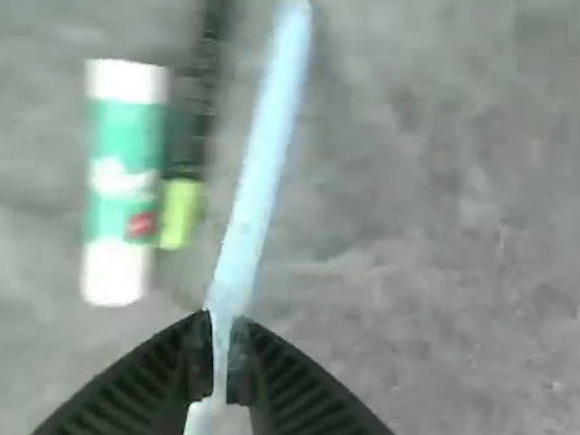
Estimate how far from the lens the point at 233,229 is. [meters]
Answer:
0.198
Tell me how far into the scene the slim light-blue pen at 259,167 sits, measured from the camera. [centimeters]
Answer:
19.5
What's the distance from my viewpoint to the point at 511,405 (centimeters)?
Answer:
23.3
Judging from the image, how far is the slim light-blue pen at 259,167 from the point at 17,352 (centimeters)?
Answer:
11.7
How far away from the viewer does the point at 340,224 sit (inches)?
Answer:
8.2
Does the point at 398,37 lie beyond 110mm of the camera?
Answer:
Yes.
